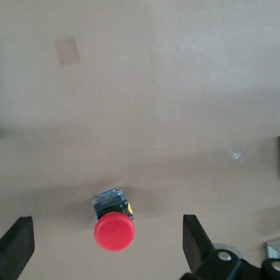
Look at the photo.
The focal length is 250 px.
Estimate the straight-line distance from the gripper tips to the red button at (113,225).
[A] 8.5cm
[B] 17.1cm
A
